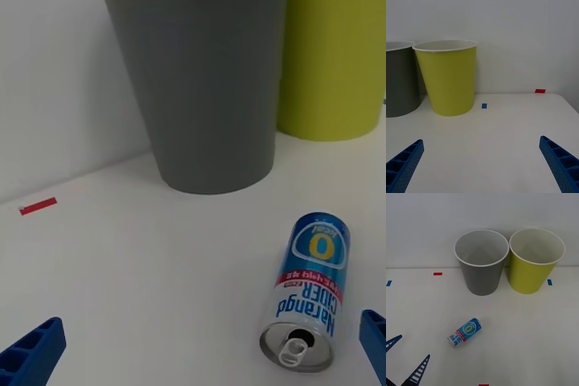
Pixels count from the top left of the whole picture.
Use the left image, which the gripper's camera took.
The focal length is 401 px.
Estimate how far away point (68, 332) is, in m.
0.337
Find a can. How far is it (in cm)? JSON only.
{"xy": [310, 288], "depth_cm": 28.2}
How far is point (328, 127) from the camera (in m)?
0.574
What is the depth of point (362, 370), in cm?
27.7
